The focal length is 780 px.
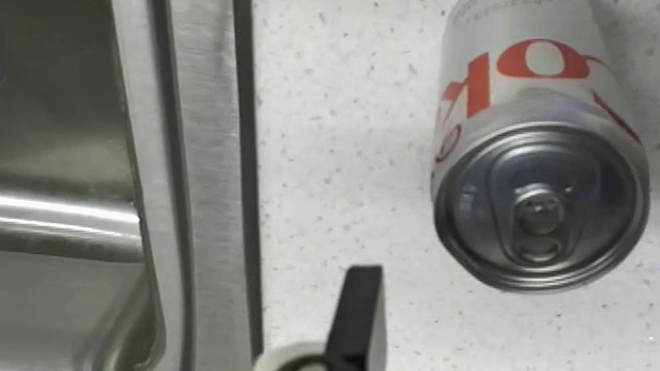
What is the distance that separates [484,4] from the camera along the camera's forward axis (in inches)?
9.39

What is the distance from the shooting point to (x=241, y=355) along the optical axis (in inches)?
15.35

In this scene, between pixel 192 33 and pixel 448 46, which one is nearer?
pixel 448 46

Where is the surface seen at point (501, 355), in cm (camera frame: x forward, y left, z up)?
(37.0, -8.4, -8.3)

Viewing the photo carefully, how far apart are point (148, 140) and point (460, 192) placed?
0.171m

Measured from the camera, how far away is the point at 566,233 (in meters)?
0.191

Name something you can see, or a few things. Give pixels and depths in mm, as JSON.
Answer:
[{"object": "can", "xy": [537, 140], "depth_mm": 179}]

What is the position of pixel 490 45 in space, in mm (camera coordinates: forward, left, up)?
(213, -45, 39)

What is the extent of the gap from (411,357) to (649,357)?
0.116m

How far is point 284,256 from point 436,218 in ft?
0.544

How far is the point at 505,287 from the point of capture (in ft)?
0.664

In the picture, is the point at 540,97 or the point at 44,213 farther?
the point at 44,213

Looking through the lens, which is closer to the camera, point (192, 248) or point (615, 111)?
point (615, 111)

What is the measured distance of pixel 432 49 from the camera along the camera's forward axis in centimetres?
28.2

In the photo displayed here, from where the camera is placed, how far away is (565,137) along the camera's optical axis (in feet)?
0.583

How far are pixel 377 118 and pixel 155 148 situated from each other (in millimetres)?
92

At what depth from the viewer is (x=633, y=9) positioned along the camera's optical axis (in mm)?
260

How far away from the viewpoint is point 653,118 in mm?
283
